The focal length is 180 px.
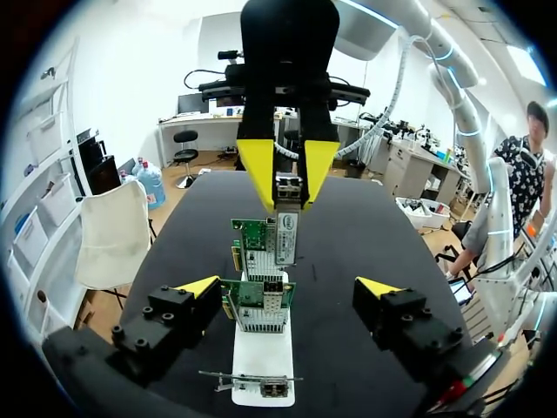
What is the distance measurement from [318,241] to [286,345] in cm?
23.1

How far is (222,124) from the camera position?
8.340ft

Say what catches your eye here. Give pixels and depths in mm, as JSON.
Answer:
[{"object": "optical module", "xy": [287, 230], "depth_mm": 128}]

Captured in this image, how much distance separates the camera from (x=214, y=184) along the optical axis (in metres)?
0.55

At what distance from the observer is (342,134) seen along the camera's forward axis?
2530mm

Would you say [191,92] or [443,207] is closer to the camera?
[443,207]

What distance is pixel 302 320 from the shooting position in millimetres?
247

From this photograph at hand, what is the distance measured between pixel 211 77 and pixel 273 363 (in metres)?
3.25

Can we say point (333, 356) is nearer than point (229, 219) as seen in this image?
Yes

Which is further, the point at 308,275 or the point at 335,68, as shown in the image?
the point at 335,68

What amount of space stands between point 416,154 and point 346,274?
5.851 feet

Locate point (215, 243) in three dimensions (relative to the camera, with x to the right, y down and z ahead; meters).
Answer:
(-0.148, 0.063, 0.358)

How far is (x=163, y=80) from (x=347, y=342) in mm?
3210

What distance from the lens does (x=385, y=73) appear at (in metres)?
2.01

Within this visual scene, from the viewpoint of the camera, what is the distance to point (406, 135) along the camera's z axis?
1.67m

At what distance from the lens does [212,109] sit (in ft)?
7.91

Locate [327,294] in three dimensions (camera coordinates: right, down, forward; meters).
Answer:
(0.070, 0.140, 0.287)

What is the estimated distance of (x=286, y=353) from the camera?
0.20 m
